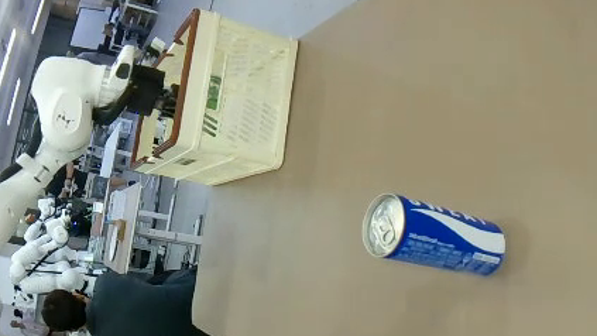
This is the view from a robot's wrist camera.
1. Do you know how wide the blue can is? Reply in plain English.
The width across the blue can works out to 5.0 cm.
2. Give me the depth of the blue can. Reply in plain English.
Along the camera's viewing axis, the blue can is 38.7 cm out.
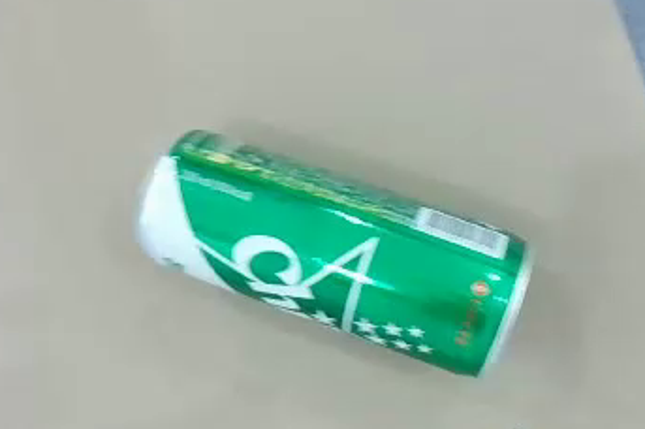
3. Do you know how wide the green can is? Reply in plain English.
The width across the green can works out to 4.7 cm.
4. Give me the depth of the green can. Reply in plain English.
Along the camera's viewing axis, the green can is 21.5 cm out.
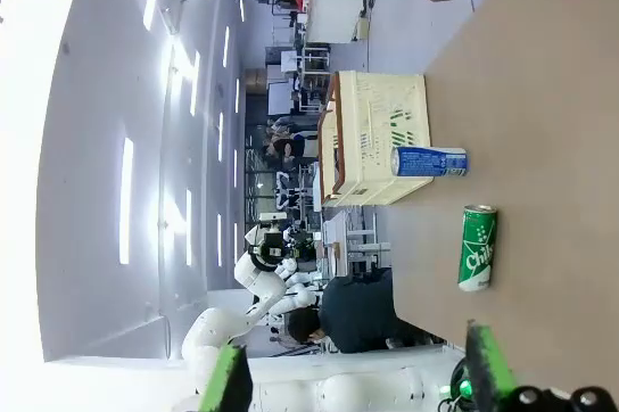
5. Give me the depth of the green can. Reply in plain English.
Along the camera's viewing axis, the green can is 61.8 cm out.
